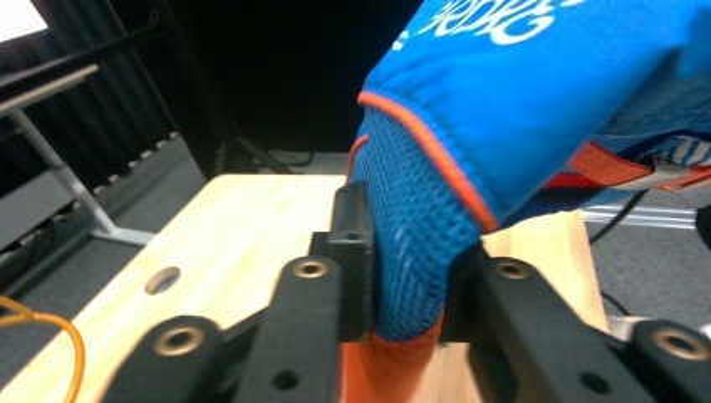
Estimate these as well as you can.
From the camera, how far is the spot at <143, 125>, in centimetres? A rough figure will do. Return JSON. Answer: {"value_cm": 230}
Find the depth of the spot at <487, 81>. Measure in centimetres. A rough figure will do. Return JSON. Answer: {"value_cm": 7}
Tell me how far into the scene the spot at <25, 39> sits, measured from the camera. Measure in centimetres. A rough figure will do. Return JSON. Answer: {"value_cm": 170}
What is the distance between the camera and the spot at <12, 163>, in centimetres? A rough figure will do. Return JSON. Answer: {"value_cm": 156}
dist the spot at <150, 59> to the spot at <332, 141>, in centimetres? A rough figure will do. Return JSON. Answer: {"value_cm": 83}
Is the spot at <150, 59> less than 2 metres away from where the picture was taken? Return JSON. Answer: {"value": true}
